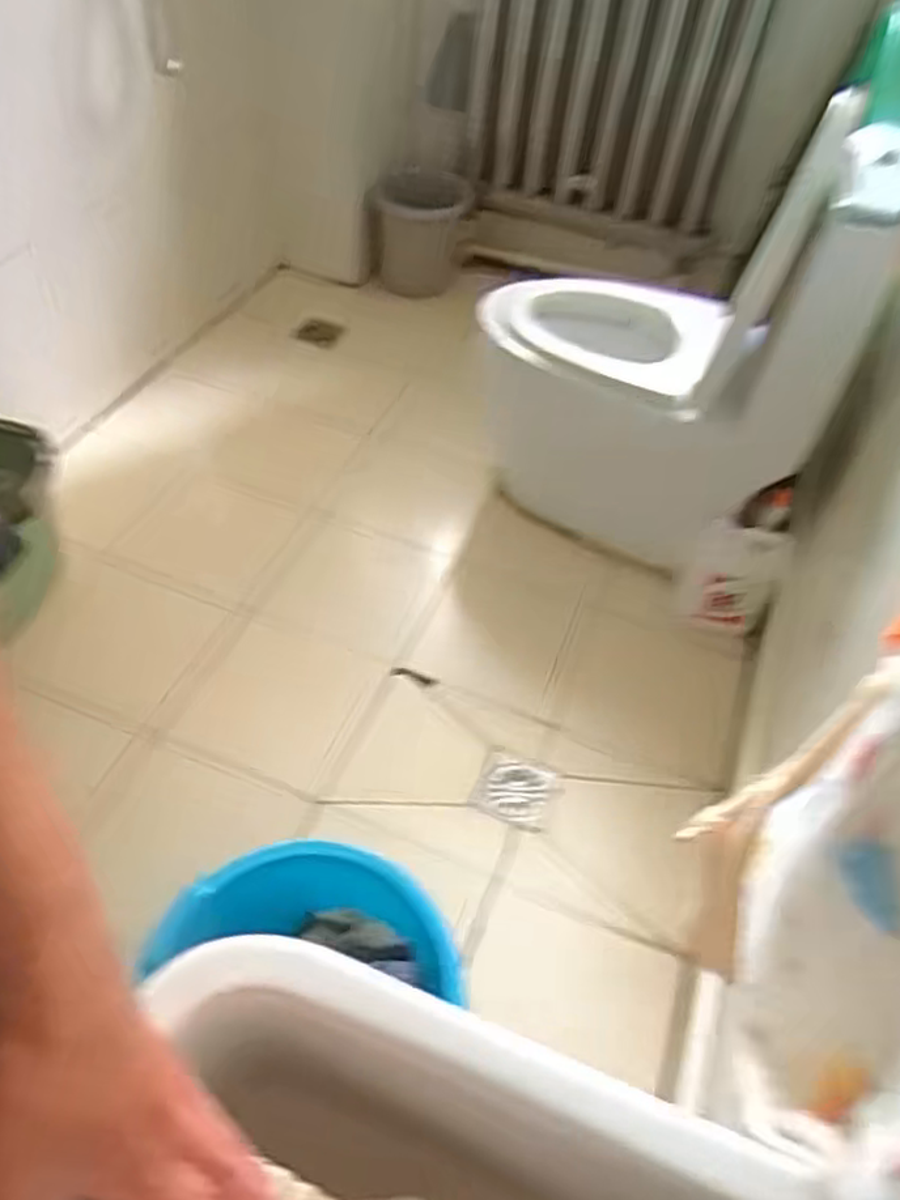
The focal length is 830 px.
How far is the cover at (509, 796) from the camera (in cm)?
137.8
